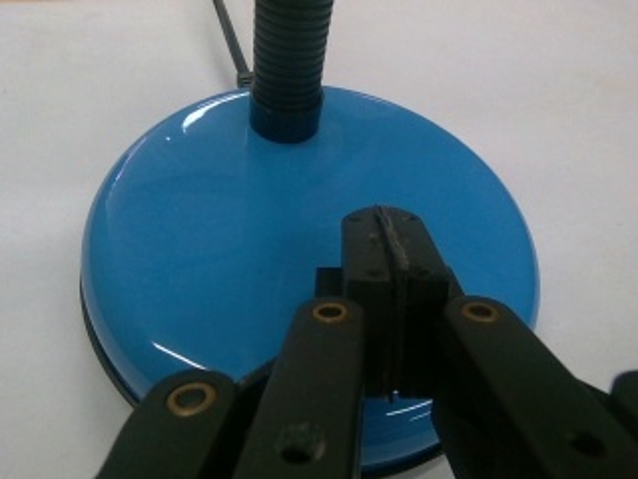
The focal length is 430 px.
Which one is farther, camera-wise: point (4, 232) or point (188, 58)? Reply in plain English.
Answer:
point (188, 58)
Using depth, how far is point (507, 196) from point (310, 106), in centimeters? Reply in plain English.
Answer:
I'd say 7.3 centimeters.
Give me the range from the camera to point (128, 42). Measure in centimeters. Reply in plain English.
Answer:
About 22.0 centimeters.
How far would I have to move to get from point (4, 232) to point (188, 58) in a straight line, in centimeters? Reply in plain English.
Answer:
About 12.0 centimeters, straight-line.
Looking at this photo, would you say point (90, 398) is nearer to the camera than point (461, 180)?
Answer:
Yes.
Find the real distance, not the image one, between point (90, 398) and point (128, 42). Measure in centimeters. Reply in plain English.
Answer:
It's about 17.9 centimeters.
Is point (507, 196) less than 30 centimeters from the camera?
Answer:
Yes.
